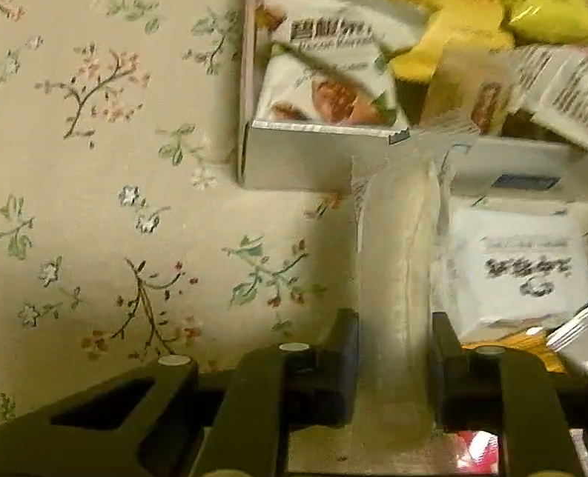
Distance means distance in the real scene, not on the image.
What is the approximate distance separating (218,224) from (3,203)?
95 mm

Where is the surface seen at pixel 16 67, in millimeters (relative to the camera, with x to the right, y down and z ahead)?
(-142, -81, 242)

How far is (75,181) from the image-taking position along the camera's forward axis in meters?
0.222

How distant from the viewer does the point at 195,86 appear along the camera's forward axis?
25.3 centimetres

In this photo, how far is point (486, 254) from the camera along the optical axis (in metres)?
0.222

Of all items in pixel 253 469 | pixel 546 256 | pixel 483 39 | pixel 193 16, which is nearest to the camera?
pixel 253 469

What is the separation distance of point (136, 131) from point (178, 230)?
2.06 inches

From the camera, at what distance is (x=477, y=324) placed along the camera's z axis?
0.697 feet

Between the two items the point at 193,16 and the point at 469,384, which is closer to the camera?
the point at 469,384

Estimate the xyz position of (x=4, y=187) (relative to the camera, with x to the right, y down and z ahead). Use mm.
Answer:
(-126, -19, 215)

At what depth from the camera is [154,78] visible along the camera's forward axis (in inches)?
9.91

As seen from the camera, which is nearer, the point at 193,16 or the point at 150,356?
the point at 150,356

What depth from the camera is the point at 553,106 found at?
0.713 feet

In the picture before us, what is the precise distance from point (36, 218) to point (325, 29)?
0.473ft

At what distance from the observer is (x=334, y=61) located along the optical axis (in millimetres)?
220

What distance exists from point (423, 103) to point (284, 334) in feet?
0.397

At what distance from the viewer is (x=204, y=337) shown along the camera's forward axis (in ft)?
0.674

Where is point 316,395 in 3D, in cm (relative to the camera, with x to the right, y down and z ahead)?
(0.4, 2.9, 10.0)

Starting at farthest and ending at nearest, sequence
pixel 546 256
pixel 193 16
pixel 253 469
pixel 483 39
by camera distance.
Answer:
pixel 193 16 > pixel 483 39 > pixel 546 256 > pixel 253 469

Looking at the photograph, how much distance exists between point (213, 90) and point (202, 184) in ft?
0.170

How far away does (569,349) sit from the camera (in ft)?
0.685

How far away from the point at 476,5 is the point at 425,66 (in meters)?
0.048
